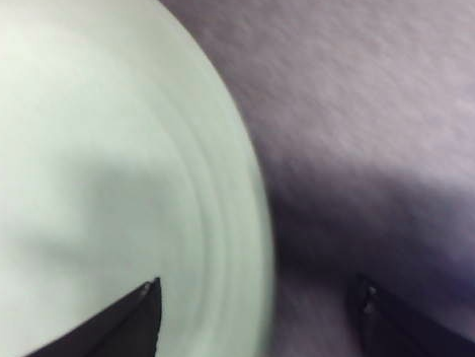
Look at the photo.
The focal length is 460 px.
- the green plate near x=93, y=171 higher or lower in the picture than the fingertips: higher
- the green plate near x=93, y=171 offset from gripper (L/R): left: 6 cm
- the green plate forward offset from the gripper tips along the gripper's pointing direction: 4 cm
